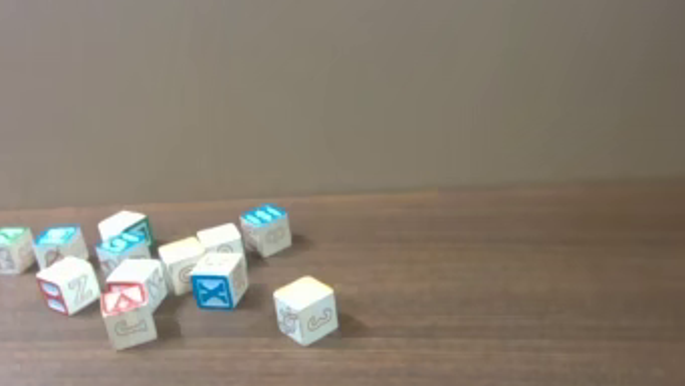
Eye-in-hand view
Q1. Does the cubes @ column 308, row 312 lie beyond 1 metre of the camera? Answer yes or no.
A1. No.

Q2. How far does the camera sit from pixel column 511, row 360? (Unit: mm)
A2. Around 382 millimetres.

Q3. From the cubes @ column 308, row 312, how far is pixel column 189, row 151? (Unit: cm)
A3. Around 29.1 centimetres.

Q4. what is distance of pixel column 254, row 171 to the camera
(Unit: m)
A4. Around 0.649 metres.

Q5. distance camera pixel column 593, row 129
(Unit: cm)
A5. Around 58.5 centimetres.

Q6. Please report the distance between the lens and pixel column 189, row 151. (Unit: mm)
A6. Around 648 millimetres.

